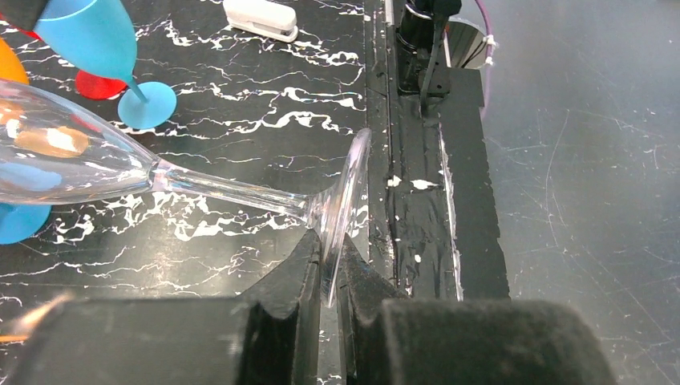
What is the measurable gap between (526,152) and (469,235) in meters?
0.141

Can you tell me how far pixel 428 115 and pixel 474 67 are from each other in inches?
4.38

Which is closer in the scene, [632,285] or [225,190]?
[225,190]

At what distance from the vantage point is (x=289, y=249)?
1.245 feet

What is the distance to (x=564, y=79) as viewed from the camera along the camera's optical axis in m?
0.481

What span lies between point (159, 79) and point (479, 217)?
0.450m

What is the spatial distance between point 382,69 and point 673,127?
0.394 meters

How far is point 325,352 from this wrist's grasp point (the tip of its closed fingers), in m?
0.235

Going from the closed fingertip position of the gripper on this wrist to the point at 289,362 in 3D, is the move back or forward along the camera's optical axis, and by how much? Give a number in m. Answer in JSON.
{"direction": "back", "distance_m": 0.096}

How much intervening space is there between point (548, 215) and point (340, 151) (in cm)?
25.7

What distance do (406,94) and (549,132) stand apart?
191 millimetres

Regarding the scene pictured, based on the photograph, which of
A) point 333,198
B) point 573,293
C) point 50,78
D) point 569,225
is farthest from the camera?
point 50,78

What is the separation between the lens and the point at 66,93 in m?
0.455

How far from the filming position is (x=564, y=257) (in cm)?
38.2

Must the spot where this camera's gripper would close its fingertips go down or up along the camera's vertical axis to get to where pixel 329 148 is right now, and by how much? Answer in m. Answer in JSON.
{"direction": "up", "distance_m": 0.076}

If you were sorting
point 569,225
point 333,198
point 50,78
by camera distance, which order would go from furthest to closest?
point 50,78 → point 569,225 → point 333,198

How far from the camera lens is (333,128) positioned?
1.446 feet

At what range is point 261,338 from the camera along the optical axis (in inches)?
1.59

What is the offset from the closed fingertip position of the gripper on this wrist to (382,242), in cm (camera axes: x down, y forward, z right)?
(3.5, 23.9, 5.7)

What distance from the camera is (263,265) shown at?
0.372 metres

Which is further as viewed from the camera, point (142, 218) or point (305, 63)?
point (305, 63)

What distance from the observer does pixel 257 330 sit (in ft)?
0.122

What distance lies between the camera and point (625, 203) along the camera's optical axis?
0.410 meters

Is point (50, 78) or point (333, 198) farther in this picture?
point (50, 78)

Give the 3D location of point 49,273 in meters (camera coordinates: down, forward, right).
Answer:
(0.082, 0.364, -0.302)

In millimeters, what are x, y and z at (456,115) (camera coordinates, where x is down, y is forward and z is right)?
(-106, 452, 161)

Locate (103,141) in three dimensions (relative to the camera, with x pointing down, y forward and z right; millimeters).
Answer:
(-21, 135, -91)
